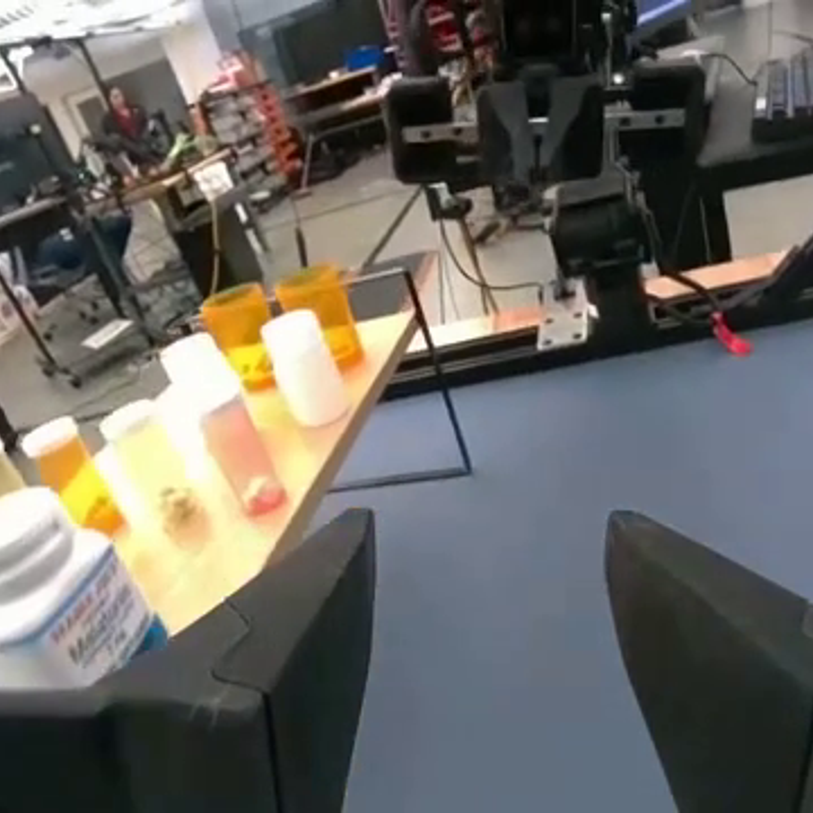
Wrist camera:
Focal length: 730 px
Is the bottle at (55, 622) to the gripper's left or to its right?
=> left
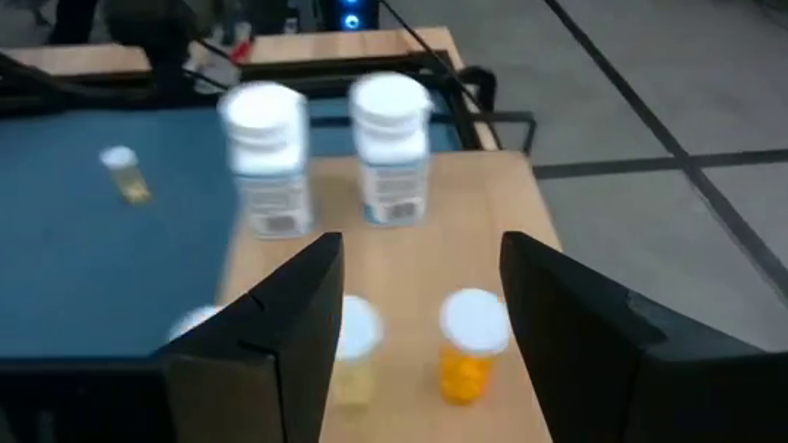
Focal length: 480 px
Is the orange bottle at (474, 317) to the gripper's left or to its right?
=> right
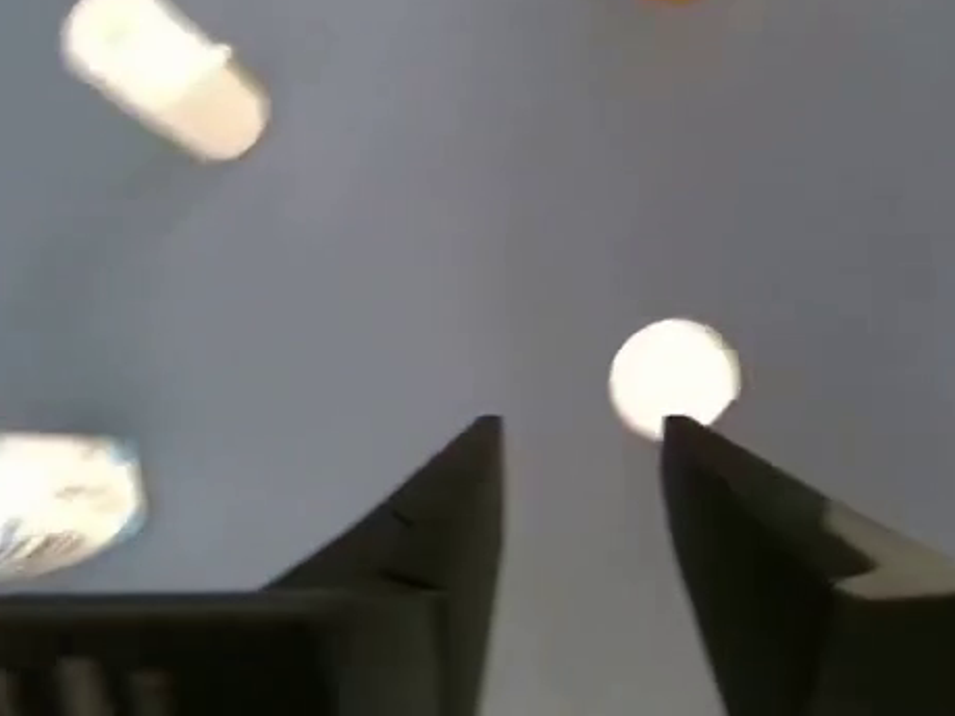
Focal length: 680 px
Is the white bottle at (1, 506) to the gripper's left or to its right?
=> left
